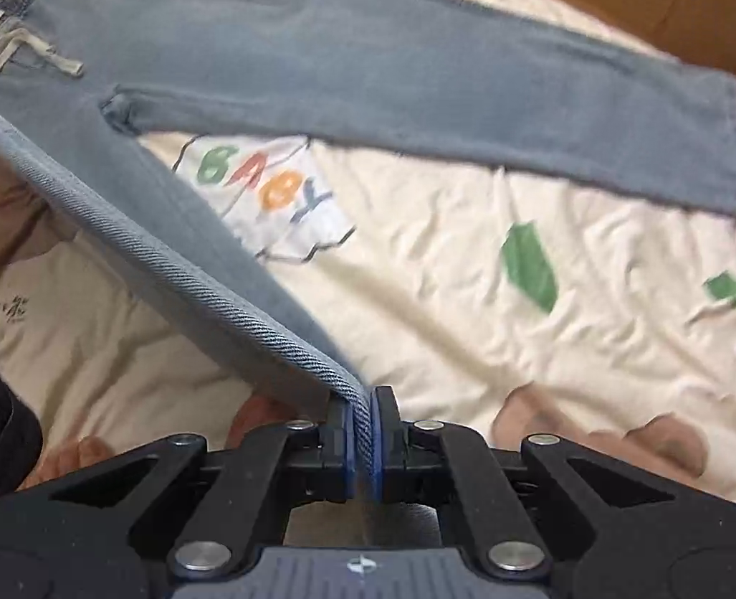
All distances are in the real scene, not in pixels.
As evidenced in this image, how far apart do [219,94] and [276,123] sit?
66 mm

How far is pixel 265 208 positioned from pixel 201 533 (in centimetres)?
36.2

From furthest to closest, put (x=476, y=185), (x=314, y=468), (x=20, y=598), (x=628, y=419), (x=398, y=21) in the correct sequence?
(x=398, y=21)
(x=476, y=185)
(x=628, y=419)
(x=314, y=468)
(x=20, y=598)

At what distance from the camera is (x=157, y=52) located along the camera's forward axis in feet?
1.475

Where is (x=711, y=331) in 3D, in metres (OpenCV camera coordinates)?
(0.298, 0.031, 0.392)

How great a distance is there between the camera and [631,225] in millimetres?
442

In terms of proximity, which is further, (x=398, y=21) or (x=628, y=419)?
(x=398, y=21)

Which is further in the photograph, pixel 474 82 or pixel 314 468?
pixel 474 82

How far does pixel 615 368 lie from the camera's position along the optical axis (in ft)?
1.237

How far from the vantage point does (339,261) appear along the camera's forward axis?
0.393 m

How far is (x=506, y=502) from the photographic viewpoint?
71mm

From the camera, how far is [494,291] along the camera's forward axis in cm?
39.4

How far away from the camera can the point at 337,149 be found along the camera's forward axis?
1.427 ft

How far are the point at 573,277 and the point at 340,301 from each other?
0.188 m

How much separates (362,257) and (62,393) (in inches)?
9.91

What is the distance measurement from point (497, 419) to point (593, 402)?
0.080 metres

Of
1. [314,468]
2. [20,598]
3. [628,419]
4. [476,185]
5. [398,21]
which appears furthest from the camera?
[398,21]

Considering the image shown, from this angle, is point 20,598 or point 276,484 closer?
point 20,598

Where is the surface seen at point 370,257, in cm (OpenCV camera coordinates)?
(0.2, -3.1, 39.5)

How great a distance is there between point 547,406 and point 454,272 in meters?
0.122

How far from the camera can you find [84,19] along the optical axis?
1.501 ft

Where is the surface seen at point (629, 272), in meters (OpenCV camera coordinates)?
(0.223, -0.022, 0.416)

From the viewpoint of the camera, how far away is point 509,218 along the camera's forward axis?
42.2cm
